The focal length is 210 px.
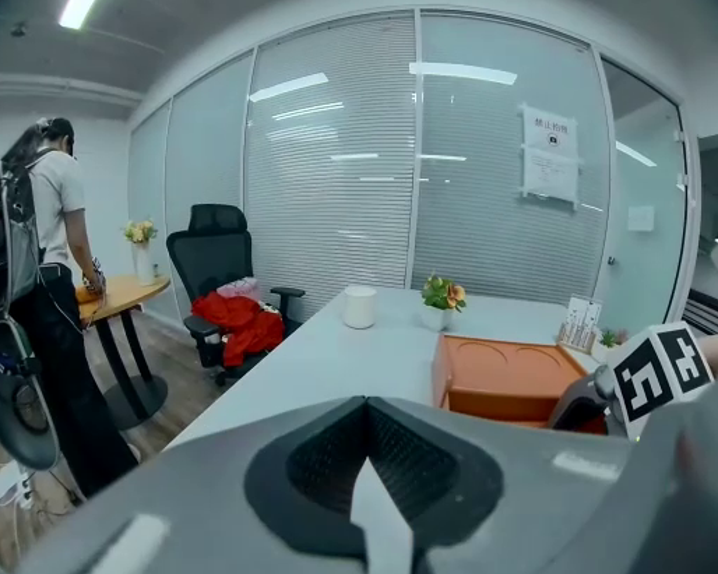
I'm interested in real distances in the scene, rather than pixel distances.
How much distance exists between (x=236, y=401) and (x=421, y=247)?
967 millimetres

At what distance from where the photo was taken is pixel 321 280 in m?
1.210

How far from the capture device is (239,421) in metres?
0.236

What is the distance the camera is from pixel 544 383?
223 mm

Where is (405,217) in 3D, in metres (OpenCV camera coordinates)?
(0.228, -0.344, 0.993)

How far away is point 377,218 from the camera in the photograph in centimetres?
103.2

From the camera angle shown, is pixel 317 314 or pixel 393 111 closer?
pixel 317 314

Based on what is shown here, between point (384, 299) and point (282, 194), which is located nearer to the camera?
point (384, 299)

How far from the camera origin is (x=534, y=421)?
8.54 inches

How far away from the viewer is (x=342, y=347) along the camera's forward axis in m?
0.444

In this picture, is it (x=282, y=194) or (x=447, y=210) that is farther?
(x=282, y=194)

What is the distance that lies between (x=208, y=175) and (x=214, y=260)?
0.770m

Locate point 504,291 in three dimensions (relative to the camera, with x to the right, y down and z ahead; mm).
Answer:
(745, 17, 948)

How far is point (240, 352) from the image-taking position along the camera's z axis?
0.803 m

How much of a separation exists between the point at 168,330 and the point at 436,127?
9.553 feet

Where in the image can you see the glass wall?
[549,158]

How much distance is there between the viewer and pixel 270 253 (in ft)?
4.155

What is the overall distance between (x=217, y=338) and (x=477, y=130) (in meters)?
1.558
